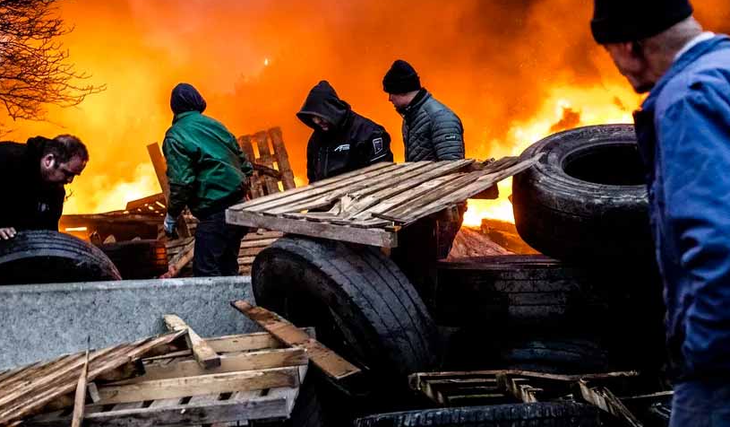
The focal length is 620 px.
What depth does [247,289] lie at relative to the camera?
476 centimetres

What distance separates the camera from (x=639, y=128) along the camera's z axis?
6.33 feet

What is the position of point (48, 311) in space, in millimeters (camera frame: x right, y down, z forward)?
(-2270, 705, 4305)

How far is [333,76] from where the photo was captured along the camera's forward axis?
59.4ft

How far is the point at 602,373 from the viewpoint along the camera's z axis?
414cm

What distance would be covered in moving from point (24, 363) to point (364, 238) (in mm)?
2676

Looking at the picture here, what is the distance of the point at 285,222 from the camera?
403 cm

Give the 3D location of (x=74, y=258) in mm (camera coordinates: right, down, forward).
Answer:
(-2247, 351, 4641)

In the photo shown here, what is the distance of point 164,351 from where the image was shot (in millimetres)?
3844

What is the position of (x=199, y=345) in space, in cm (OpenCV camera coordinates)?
(-100, 79, 367)

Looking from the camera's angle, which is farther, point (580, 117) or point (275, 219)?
point (580, 117)

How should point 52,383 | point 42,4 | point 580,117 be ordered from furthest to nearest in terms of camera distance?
1. point 580,117
2. point 42,4
3. point 52,383

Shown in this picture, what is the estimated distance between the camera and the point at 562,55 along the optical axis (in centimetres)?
1645

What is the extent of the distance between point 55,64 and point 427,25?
11.5m

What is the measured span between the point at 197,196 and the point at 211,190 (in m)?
0.15

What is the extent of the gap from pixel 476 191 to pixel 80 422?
2879 millimetres

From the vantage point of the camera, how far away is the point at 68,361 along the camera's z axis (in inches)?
151

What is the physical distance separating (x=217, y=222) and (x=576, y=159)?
3271 mm

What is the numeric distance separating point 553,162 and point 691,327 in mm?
3696

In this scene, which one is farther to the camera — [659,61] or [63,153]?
[63,153]

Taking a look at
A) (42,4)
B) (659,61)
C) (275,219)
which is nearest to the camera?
(659,61)

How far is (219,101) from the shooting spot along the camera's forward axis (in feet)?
61.0

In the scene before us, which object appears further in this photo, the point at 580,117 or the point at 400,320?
the point at 580,117
